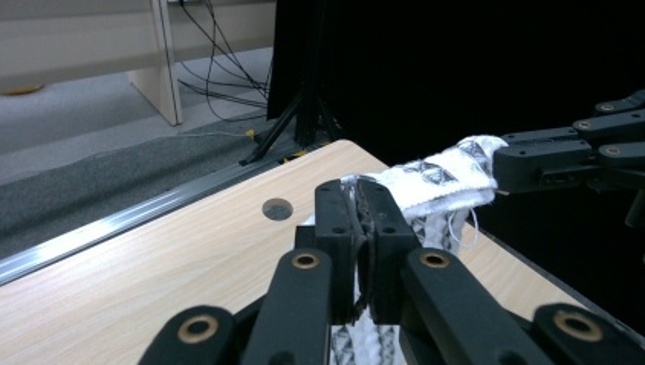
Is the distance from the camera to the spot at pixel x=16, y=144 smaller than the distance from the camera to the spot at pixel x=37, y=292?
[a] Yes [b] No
[b]
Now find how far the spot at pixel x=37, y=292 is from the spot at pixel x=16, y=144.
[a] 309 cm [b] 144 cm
[b]
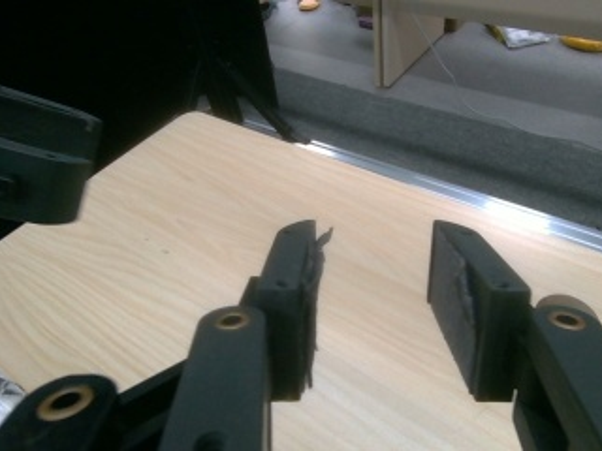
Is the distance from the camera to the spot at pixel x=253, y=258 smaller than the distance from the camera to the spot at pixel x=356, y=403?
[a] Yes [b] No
[b]
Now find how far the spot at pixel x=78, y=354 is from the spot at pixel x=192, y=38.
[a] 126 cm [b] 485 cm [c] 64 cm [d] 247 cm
[a]
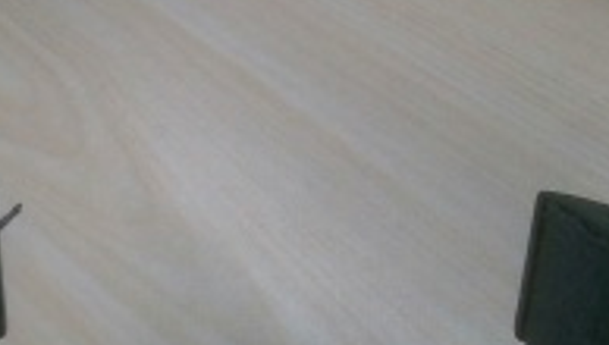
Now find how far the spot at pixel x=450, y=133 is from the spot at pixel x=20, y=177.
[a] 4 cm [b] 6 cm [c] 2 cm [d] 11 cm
[d]
